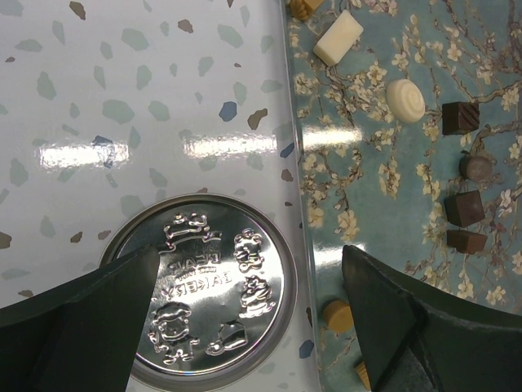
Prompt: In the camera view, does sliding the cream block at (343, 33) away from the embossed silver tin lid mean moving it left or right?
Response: Right.

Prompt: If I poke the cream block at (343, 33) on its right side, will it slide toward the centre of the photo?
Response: Yes.

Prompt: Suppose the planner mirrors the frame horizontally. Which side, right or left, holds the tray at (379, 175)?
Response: Left.

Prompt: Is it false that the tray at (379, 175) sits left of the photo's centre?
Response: Yes.

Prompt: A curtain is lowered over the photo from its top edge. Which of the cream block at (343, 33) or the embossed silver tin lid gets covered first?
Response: The cream block.

